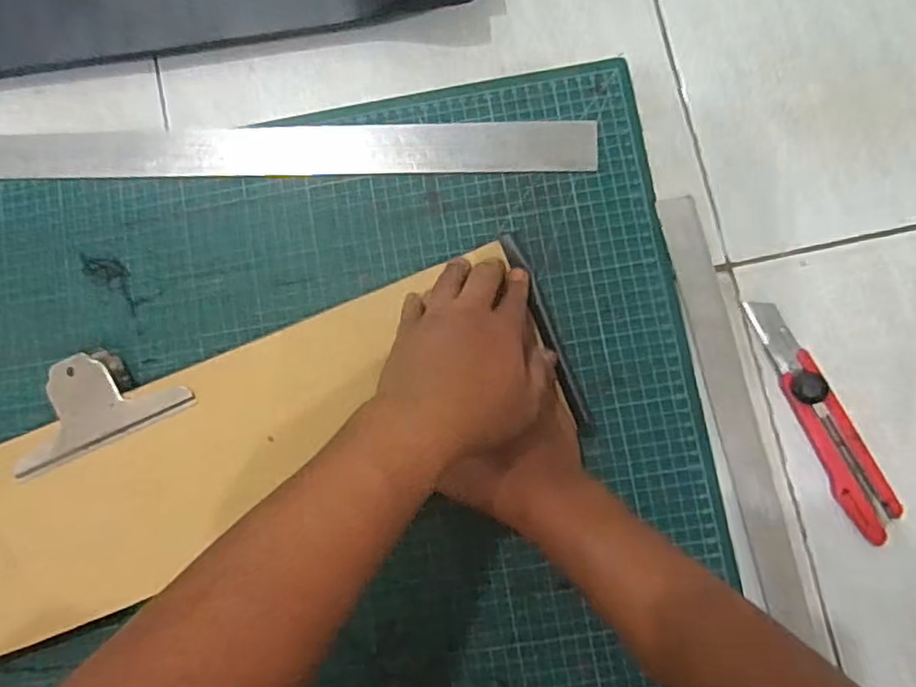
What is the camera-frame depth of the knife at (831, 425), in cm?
43.0
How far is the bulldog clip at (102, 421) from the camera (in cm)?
46.9
